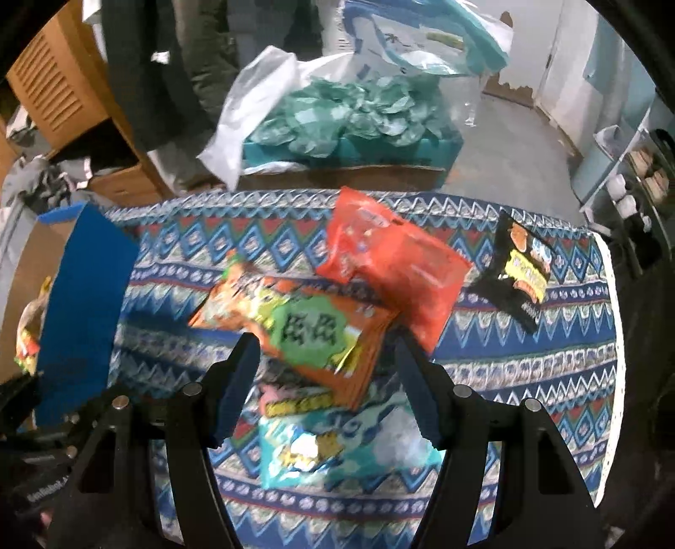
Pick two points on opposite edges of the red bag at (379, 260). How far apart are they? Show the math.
Physical size ≈ 13.5 cm
Opposite edges: (327, 226), (452, 308)
Apparent size = √((452 - 327)² + (308 - 226)²) = 149 px
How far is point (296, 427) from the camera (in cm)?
18.3
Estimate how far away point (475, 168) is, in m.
0.78
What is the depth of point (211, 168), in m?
0.42
